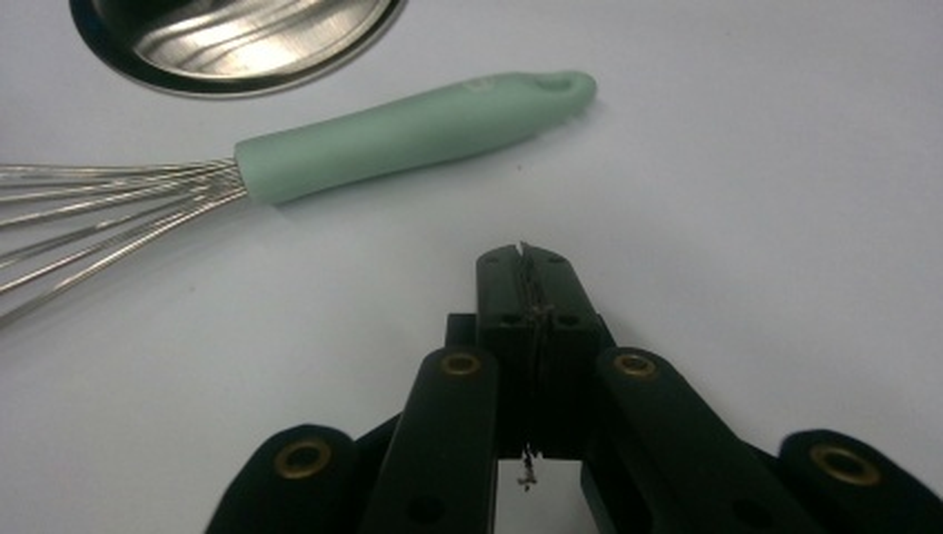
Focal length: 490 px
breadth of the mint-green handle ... 2.3 cm.
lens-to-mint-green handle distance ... 16.8 cm.
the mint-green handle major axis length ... 13.0 cm.
